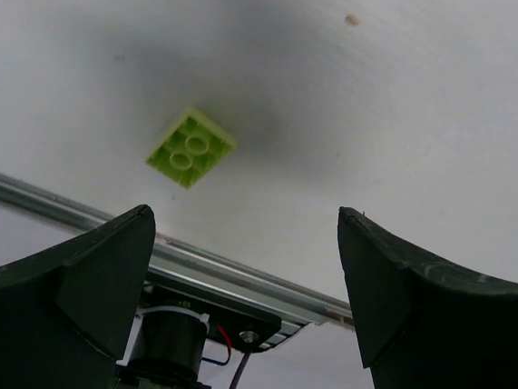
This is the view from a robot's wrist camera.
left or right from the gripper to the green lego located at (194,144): left
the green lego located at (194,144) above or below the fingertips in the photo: above
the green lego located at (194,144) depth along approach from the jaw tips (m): 0.057
